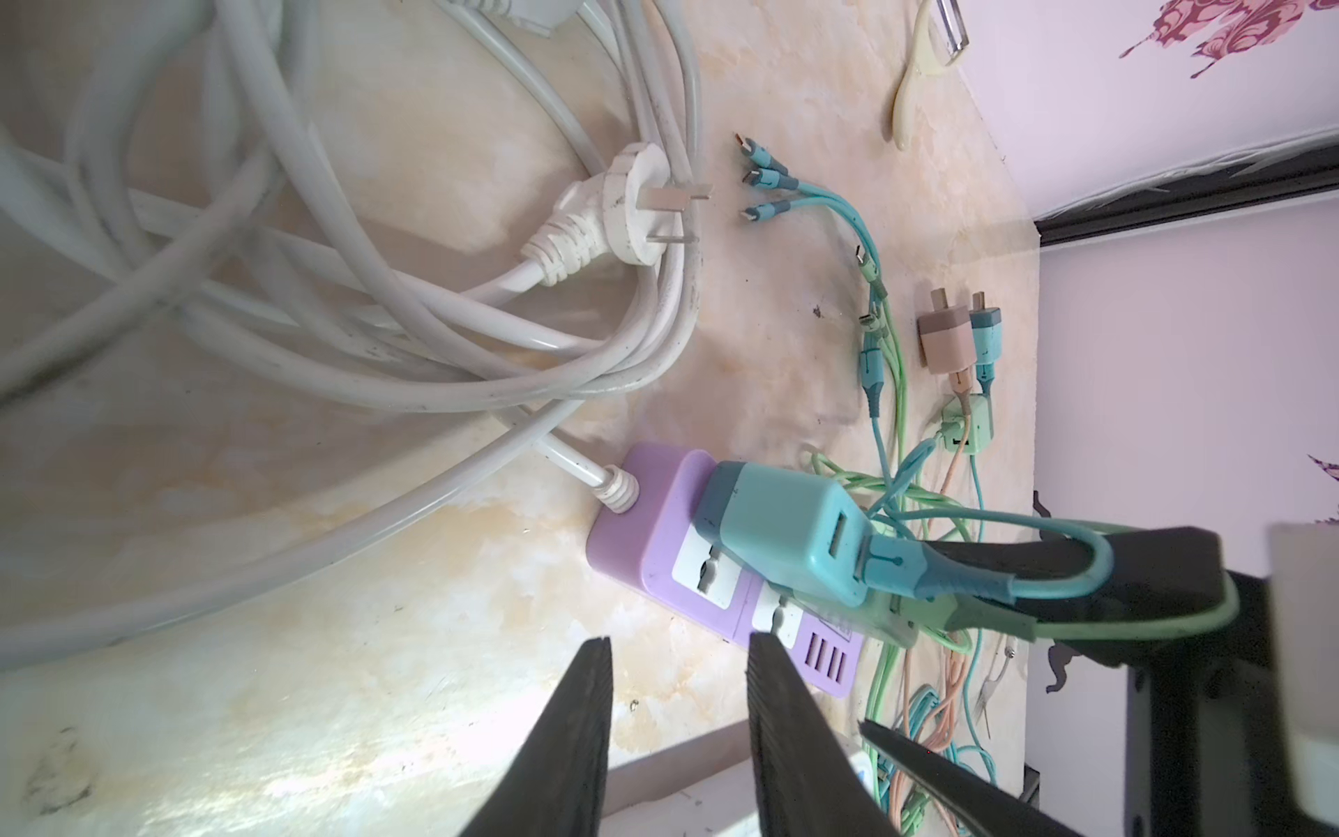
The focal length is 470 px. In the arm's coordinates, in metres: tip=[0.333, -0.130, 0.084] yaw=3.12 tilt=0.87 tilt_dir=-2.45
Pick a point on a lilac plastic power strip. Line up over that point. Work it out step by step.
Lilac plastic power strip: pixel (634, 542)
Spot straight below the gripper: (515, 580)
Gap right in the image ≈ 0.029 m
Gap up in the image ≈ 0.011 m
Image right, in the arm's axes = (cos(yaw), sin(yaw)) = (cos(3.12), sin(3.12)) = (-1.000, 0.022)
Image up, in the arm's axes = (-sin(yaw), cos(yaw)) = (-0.022, -1.000)
Move = gap right × image right + gap up × image up = 0.029 × (-1.000, 0.022) + 0.011 × (-0.022, -1.000) = (-0.029, -0.010) m
New position = tip + move = (0.333, -0.130) + (-0.029, -0.010) = (0.304, -0.140) m
Length of the move = √((-0.029)² + (-0.010)²) = 0.031 m
Lined up before the move (within 0.02 m)? 0.031 ≥ 0.02, so no
